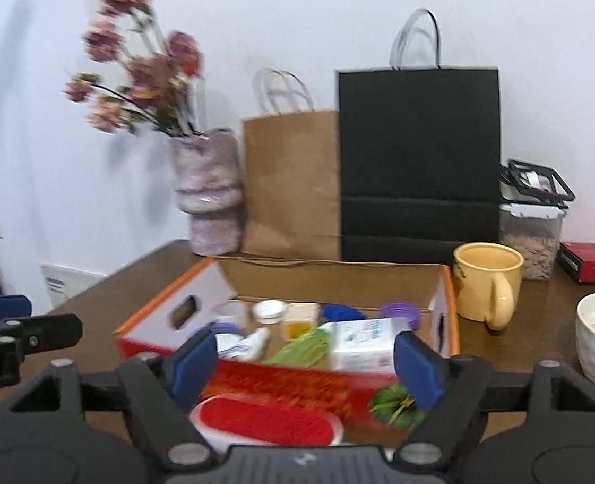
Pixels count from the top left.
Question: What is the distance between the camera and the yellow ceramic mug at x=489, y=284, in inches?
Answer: Approximately 17.1 in.

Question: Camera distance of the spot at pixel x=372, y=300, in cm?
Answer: Roughly 51.3 cm from the viewpoint.

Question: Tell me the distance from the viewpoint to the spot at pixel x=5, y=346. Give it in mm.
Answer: 122 mm, roughly.

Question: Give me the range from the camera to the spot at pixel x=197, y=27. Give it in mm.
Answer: Maybe 726 mm.

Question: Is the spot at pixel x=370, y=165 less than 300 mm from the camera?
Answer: nope

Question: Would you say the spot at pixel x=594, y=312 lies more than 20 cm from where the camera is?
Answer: yep

